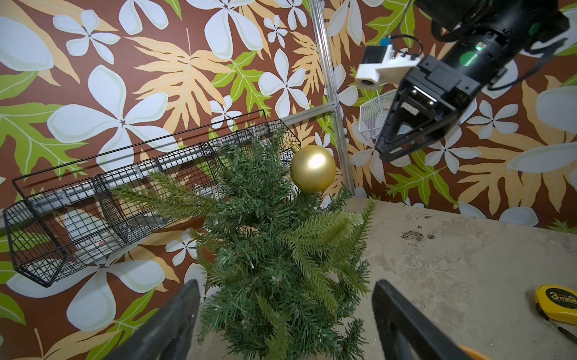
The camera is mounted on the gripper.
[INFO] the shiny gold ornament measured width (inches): 2.2
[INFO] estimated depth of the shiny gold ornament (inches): 9.3
